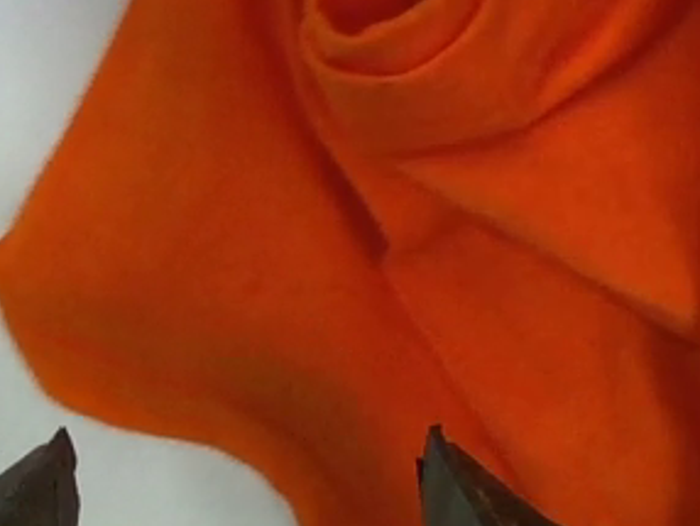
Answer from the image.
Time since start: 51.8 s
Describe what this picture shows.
A crumpled orange cloth lies on a pale surface, with two dark gripper tips showing at the bottom edge.
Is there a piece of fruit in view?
No, there is no fruit in view.
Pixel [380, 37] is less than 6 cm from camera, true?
no
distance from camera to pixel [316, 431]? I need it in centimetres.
17.9
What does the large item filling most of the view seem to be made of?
It seems to be made of soft fabric.
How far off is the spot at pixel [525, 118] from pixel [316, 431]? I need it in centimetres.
6.8
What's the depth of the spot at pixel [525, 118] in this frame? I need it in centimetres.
15.5
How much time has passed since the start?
51.8 seconds
